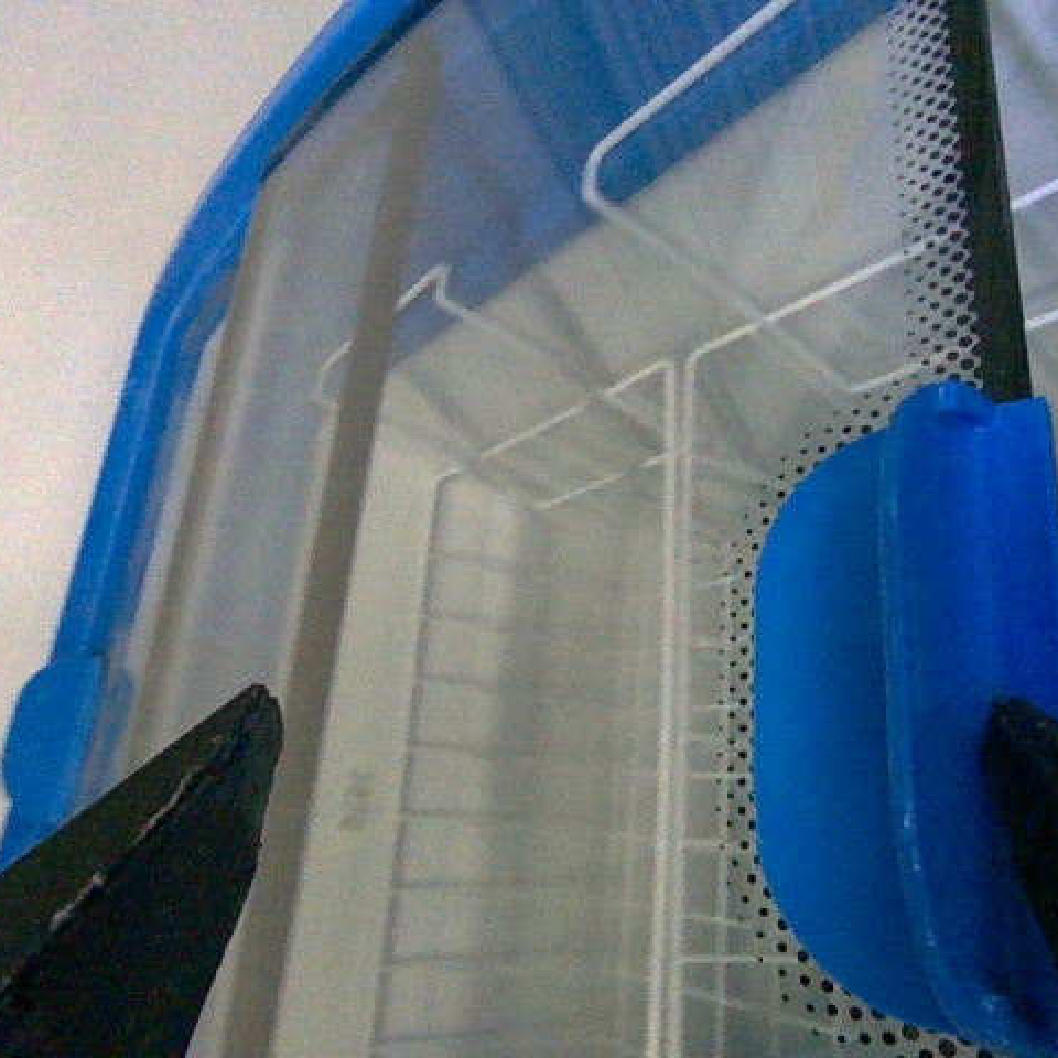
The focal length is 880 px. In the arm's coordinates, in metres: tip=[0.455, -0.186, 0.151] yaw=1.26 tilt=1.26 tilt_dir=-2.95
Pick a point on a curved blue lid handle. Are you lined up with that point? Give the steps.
Curved blue lid handle: at (882, 730)
Spot straight below the gripper: (787, 759)
Error right in the image ≈ 0.014 m
Error up in the image ≈ 0.001 m
Image right, in the arm's axes = (cos(yaw), sin(yaw)) = (cos(1.26), sin(1.26)) = (0.306, 0.952)
Image up, in the arm's axes = (-sin(yaw), cos(yaw)) = (-0.952, 0.306)
Move = error right × image right + error up × image up = 0.014 × (0.306, 0.952) + 0.001 × (-0.952, 0.306) = (0.003, 0.014) m
Goal = tip + move = (0.455, -0.186) + (0.003, 0.014) = (0.458, -0.172) m
Length of the move = √(0.003² + 0.014²) = 0.014 m
Lined up (within 0.02 m)? 0.014 < 0.02, so yes
